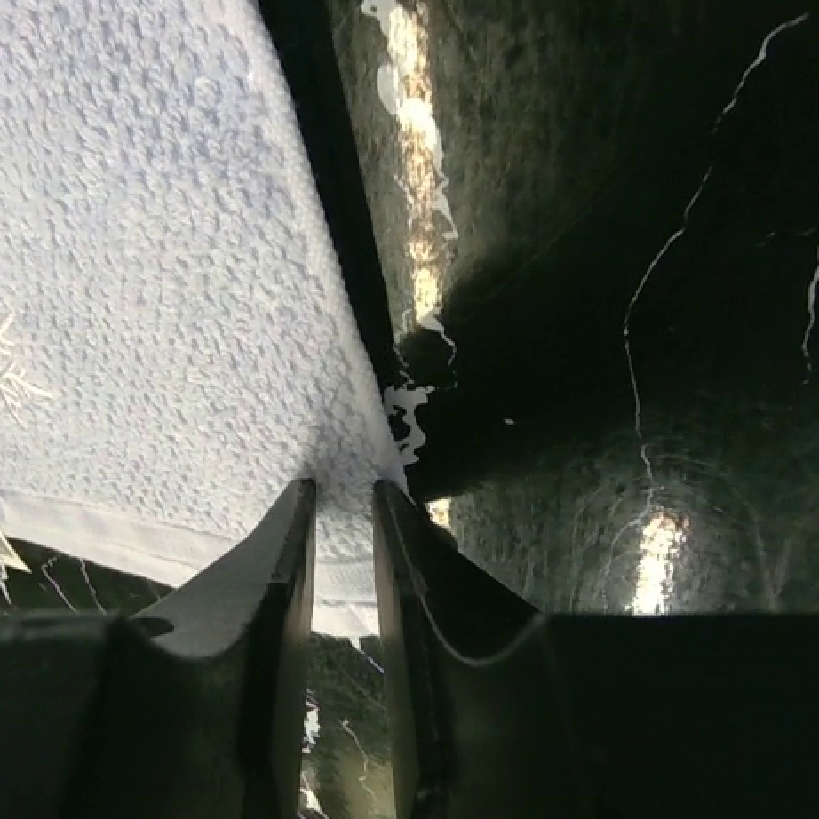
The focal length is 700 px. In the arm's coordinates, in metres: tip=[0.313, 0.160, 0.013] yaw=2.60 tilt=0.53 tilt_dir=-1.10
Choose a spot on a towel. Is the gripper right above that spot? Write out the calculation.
Towel: at (66, 327)
Where the gripper would land: (345, 494)
Gap right in the image: about -0.072 m
Gap up in the image: about 0.025 m
Image right, in the arm's axes = (cos(yaw), sin(yaw)) = (cos(2.60), sin(2.60)) = (-0.857, 0.516)
Image up, in the arm's axes = (-sin(yaw), cos(yaw)) = (-0.516, -0.857)
Move = gap right * image right + gap up * image up = -0.072 * (-0.857, 0.516) + 0.025 * (-0.516, -0.857) = (0.049, -0.059) m
Goal = tip + move = (0.313, 0.160) + (0.049, -0.059) = (0.362, 0.101) m
Length of the move = sqrt(0.049^2 + (-0.059)^2) = 0.077 m
Lined up (within 0.02 m)? 0.077 >= 0.02, so no
